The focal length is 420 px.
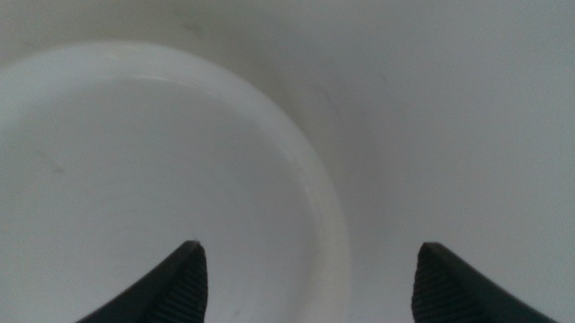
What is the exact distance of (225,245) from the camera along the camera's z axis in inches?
7.39

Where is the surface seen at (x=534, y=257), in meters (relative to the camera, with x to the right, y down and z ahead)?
(0.111, 0.043, 0.188)

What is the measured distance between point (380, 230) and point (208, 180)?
0.080 m

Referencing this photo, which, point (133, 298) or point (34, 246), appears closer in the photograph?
point (133, 298)

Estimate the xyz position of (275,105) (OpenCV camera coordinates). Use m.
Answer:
(-0.005, -0.024, 0.179)

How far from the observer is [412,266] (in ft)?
0.623

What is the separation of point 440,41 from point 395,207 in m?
0.074

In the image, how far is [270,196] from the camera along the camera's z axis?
18.3 cm

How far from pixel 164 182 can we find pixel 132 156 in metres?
0.017

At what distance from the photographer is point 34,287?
0.631 ft

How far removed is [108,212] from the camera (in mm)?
187

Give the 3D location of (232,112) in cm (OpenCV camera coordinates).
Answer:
(-2.3, -2.1, 17.8)

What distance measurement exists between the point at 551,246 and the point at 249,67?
0.509 feet

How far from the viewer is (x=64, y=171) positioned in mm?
185

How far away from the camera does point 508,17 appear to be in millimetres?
175

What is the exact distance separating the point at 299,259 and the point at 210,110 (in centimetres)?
7.6

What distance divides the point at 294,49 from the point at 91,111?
0.297 feet

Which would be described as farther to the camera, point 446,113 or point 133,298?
point 446,113

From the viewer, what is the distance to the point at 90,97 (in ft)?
0.588

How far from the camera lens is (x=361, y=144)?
0.598ft
